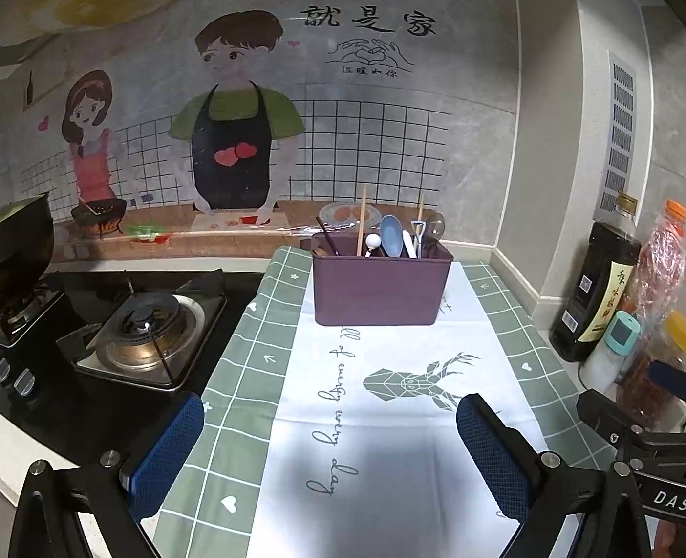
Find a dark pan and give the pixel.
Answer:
(1,249)

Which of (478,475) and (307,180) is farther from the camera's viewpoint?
(307,180)

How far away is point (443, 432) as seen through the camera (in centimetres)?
26.7

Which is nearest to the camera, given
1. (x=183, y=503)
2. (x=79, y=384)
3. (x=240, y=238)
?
(x=183, y=503)

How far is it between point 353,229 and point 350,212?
0.112 feet

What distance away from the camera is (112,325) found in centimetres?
33.1

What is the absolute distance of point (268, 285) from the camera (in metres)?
0.47

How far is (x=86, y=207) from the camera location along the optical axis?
53.4 centimetres

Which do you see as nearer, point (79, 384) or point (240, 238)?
point (79, 384)

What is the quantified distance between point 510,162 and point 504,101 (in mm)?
124

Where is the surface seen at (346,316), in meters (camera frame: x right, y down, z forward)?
(0.005, 0.051, 0.410)

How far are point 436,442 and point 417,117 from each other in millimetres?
500

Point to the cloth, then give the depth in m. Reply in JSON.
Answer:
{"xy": [377, 464], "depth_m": 0.237}

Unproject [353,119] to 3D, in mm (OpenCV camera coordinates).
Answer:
(20, -282, 477)

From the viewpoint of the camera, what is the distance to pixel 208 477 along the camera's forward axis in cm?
19.7

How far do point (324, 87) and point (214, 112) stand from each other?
0.20 metres

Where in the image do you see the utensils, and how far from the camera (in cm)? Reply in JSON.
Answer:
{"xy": [389, 234], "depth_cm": 43.0}

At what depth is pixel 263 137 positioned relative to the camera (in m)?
0.49

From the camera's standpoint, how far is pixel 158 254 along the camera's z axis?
0.59 meters

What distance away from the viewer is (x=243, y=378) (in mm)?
312
